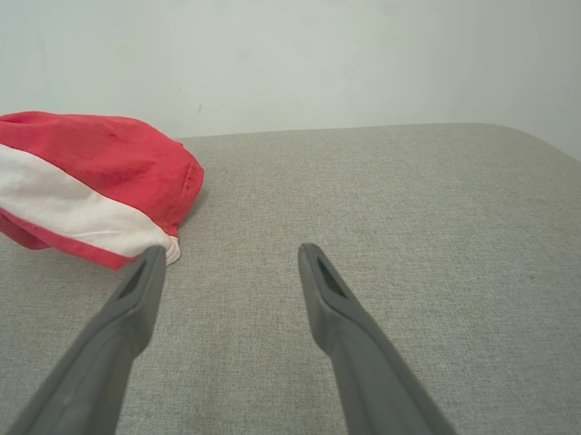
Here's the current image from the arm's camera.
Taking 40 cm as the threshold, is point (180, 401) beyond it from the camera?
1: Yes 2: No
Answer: 2: No
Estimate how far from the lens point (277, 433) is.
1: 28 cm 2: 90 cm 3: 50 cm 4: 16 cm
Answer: 4: 16 cm
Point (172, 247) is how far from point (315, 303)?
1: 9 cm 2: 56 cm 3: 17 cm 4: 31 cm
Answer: 3: 17 cm
